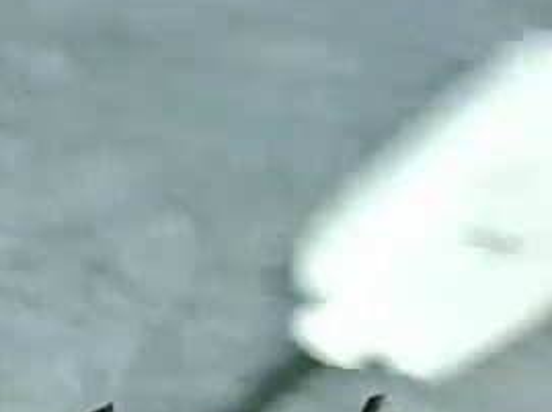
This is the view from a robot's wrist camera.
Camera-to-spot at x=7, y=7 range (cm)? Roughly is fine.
~14 cm

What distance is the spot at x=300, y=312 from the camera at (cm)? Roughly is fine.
~16 cm

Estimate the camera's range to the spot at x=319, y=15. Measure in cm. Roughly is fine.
~14 cm

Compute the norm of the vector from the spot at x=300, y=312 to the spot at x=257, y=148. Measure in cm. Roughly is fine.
~3 cm

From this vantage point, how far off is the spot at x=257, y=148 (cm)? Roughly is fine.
~15 cm

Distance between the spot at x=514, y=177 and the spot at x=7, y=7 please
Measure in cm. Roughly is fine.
~8 cm

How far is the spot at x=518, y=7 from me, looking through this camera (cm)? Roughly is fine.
~14 cm

